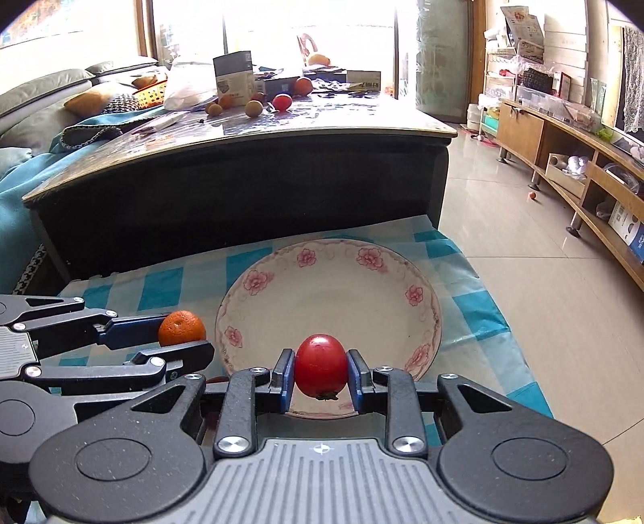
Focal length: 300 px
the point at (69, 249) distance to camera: 36.6 cm
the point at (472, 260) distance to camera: 78.8 cm
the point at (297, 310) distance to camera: 27.3 cm
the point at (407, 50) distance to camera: 188.7 cm
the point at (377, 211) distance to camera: 33.9 cm
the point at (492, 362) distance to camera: 21.8 cm
